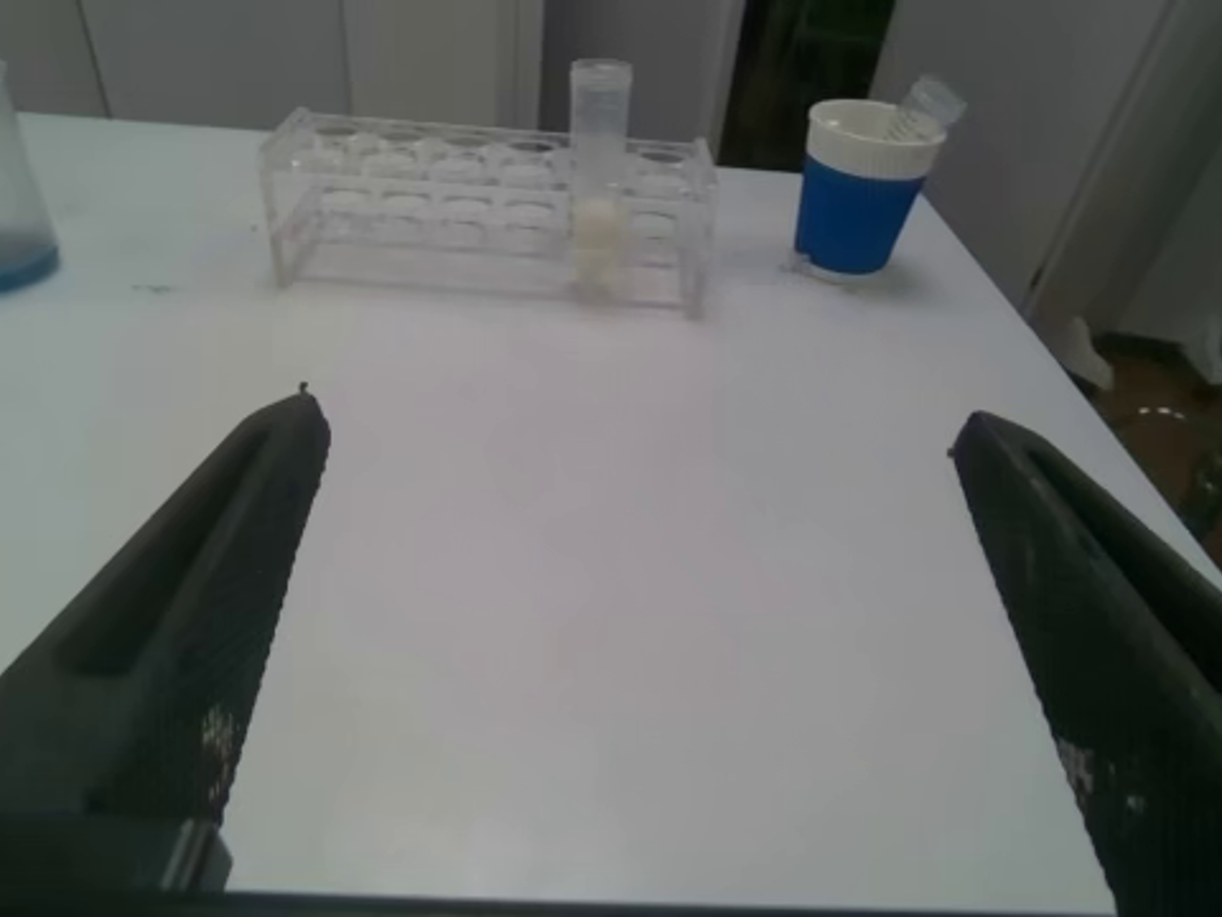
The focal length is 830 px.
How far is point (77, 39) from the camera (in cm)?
126.5
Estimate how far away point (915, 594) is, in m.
0.309
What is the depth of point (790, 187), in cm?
61.7
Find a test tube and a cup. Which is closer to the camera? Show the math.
Test tube: at (604, 77), depth ~ 40.5 cm
Cup: at (864, 166), depth ~ 45.5 cm
Compare the depths: 40.5 < 45.5
Closer to the camera: test tube
